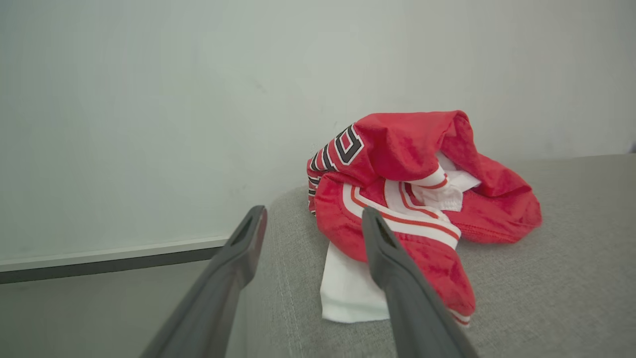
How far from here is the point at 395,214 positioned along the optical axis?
0.174 metres

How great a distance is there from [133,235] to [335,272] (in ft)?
1.898

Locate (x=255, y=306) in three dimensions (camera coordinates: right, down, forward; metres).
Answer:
(-0.060, 0.103, 0.233)

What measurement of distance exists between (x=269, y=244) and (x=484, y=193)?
22.1cm

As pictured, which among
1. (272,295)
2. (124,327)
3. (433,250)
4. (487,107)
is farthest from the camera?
(487,107)

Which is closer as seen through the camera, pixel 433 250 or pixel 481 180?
pixel 433 250

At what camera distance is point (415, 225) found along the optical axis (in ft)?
0.525

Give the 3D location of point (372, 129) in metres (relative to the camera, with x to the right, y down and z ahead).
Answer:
(0.045, -0.058, 0.200)

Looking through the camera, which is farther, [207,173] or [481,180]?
[207,173]

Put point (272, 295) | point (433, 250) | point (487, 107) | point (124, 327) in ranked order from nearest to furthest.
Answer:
point (433, 250) → point (272, 295) → point (124, 327) → point (487, 107)

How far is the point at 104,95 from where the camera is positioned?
405mm

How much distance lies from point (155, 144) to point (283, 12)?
13.39 inches

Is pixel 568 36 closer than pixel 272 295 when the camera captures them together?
No

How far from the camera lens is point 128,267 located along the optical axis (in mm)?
587

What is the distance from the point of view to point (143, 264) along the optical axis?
59.4 centimetres

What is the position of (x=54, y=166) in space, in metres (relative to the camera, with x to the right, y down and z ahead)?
(-0.503, -0.062, 0.438)

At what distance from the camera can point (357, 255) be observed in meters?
0.173

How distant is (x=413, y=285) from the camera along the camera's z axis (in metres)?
0.071

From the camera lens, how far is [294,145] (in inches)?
21.15

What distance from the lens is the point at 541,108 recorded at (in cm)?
64.3

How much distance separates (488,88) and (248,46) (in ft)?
1.826

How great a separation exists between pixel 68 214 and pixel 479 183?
0.729 meters

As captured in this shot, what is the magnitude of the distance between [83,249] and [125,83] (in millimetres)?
404
